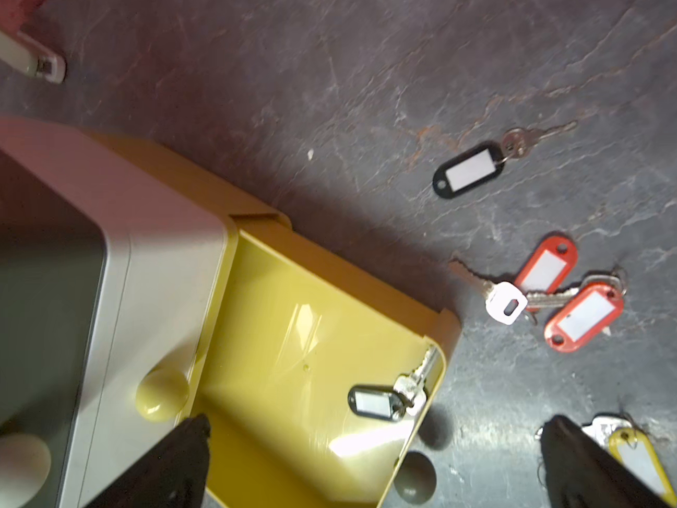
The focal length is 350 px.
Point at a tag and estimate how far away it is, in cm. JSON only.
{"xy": [596, 305], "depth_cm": 20.6}
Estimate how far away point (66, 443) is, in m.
0.185
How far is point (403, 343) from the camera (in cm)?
26.2
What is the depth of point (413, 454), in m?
0.234
